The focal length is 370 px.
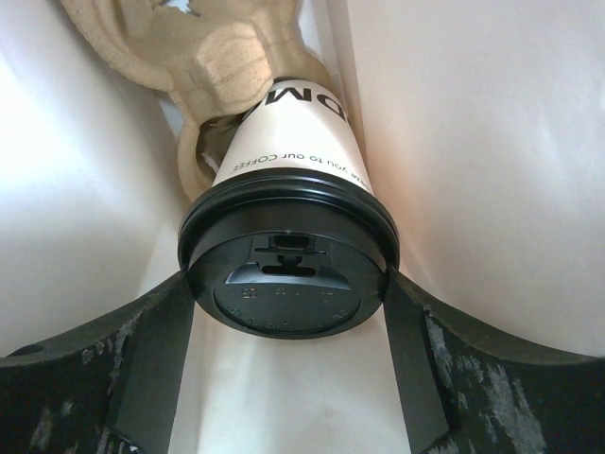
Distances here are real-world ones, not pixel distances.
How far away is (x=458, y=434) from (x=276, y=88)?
167 millimetres

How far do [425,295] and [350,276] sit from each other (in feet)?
0.087

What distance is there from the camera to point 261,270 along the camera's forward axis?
125 millimetres

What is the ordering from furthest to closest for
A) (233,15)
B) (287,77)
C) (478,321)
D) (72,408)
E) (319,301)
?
1. (287,77)
2. (233,15)
3. (319,301)
4. (478,321)
5. (72,408)

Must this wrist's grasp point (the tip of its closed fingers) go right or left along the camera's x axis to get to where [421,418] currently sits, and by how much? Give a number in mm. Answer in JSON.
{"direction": "right", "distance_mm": 37}

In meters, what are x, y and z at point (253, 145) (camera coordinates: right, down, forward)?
(-0.021, -0.034, 0.150)

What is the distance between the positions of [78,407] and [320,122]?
13.2 cm

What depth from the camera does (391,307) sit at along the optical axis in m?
0.131

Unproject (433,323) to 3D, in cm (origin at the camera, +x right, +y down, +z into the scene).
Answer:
(3.1, 2.3, 9.0)

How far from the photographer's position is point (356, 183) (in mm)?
137

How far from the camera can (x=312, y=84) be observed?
197mm

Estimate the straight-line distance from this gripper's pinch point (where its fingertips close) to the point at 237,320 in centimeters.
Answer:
2.7

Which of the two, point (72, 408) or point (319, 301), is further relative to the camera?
point (319, 301)

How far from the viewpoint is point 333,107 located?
188mm

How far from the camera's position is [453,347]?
7.8 centimetres

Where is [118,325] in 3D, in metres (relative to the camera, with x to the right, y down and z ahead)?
(-0.045, 0.023, 0.089)

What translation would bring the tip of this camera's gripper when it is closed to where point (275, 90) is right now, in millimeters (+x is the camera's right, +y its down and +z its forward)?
(-9, -90, 39)

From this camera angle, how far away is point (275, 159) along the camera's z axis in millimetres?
135

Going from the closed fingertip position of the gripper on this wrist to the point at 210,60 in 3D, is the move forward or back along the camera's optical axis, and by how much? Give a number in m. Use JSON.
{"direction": "forward", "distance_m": 0.025}

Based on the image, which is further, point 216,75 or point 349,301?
point 216,75

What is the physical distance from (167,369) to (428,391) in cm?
7.6

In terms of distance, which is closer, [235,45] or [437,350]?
[437,350]

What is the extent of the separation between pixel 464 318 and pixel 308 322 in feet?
0.234

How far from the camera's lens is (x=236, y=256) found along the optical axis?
12.0 centimetres

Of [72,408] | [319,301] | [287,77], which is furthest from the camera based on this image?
[287,77]

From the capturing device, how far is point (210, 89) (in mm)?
180
